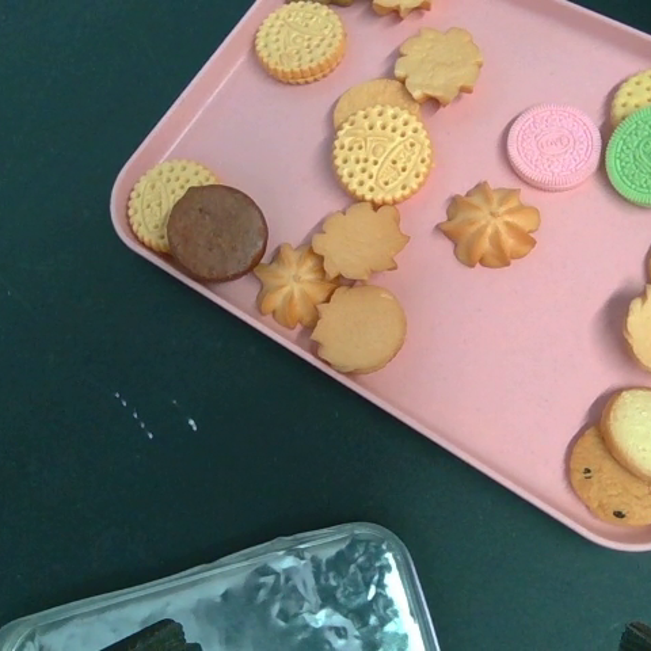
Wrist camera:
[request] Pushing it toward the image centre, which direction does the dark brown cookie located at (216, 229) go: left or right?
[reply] right
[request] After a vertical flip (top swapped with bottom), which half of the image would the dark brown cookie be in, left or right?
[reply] left
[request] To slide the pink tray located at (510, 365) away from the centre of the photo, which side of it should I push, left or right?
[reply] left
